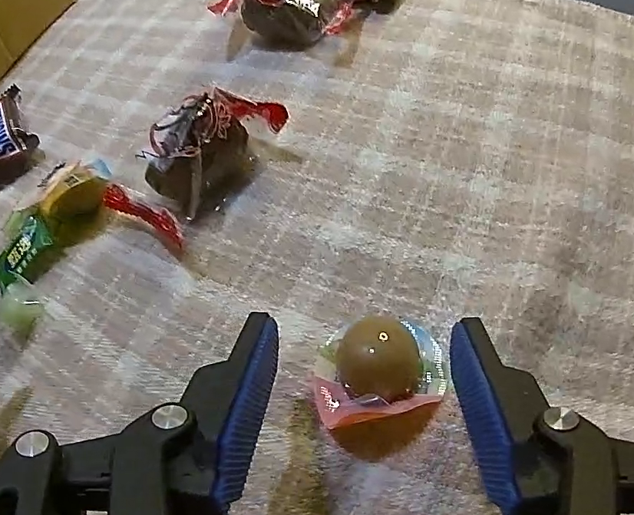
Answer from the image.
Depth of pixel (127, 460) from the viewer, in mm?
About 70 millimetres from the camera.

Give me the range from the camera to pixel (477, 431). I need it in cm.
Estimated at 9 centimetres.

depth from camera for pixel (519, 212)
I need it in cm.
I'd say 17 centimetres.

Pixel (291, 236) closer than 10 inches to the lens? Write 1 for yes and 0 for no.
1

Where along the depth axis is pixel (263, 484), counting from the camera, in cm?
14 centimetres from the camera.

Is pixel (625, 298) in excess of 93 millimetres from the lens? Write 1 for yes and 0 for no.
1

